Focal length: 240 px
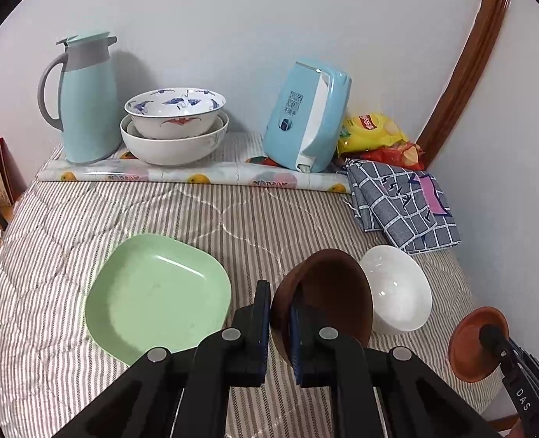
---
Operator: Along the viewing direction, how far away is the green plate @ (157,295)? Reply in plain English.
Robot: Maybe 23.0 cm.
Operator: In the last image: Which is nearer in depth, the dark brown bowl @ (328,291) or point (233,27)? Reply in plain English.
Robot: The dark brown bowl @ (328,291) is in front.
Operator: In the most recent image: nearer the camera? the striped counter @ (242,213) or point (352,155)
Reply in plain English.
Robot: Going with the striped counter @ (242,213).
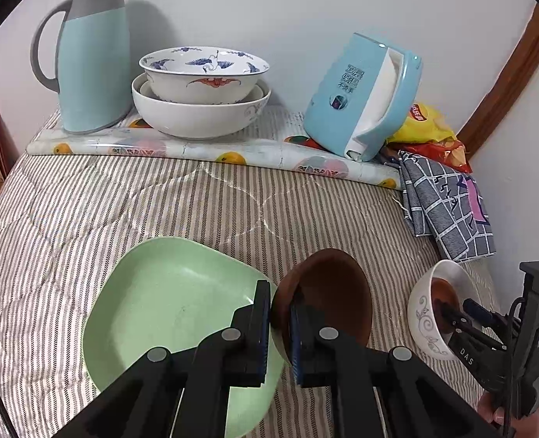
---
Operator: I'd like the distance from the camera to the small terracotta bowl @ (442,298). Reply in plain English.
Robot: Estimated at 22.3 cm.
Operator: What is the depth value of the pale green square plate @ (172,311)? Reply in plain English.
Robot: That's 17.0 cm.
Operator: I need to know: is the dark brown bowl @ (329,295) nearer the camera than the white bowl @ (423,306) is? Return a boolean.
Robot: true
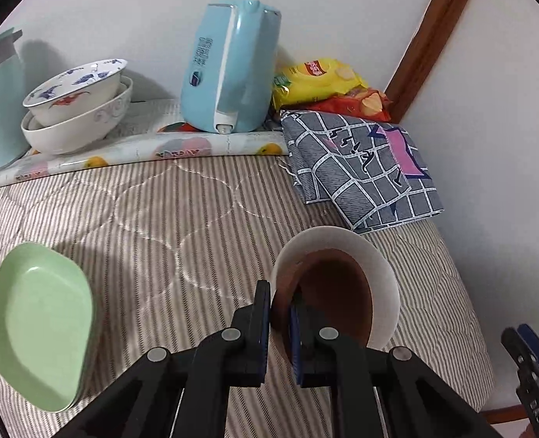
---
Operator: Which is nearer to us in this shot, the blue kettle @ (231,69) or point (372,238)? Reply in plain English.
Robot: The closer one is the blue kettle @ (231,69).
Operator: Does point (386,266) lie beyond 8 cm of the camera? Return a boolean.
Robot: true
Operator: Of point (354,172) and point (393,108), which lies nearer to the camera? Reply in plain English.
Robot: Point (354,172) is in front.
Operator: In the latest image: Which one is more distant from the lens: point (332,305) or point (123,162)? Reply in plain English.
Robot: Point (123,162), by depth.
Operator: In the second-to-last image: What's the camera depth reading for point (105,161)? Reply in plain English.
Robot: The depth is 25.3 cm.
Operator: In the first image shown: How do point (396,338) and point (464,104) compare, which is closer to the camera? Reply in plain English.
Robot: Should be point (396,338).
